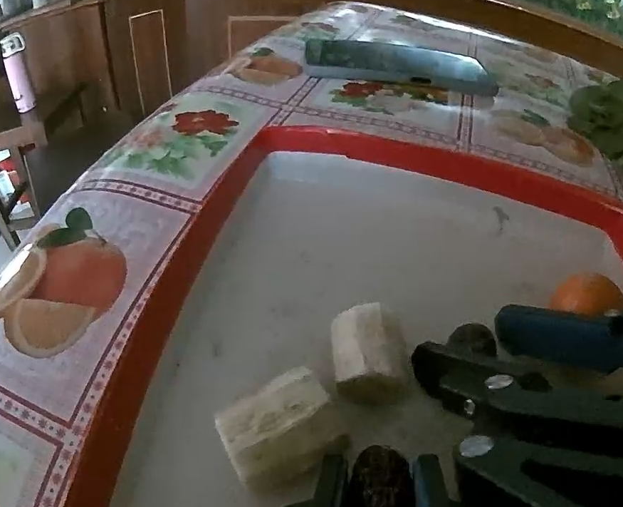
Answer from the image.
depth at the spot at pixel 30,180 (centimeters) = 77.3
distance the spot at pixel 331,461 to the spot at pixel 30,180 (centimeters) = 92.2
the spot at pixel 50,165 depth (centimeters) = 81.1
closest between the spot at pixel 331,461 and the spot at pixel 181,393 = spot at pixel 331,461
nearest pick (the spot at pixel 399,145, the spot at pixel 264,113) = spot at pixel 399,145
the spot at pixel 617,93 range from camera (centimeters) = 32.4
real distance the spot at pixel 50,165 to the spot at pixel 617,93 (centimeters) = 96.5
